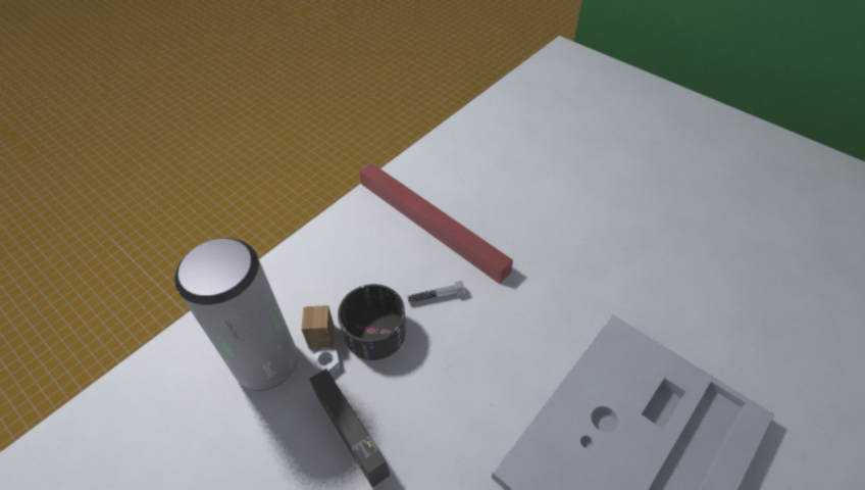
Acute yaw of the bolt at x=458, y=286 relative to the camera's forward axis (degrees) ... 77
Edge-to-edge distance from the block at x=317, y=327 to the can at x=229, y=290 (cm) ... 0.9
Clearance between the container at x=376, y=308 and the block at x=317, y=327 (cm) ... 0.8
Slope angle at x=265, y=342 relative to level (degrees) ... 90
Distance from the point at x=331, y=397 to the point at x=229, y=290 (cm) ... 11.7
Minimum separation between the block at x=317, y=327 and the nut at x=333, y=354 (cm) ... 0.5
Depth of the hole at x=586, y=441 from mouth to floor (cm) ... 0.7
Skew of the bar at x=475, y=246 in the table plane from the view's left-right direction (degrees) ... 44
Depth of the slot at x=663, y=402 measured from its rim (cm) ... 1.2
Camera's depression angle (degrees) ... 51
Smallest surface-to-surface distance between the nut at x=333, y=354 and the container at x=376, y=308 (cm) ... 1.0
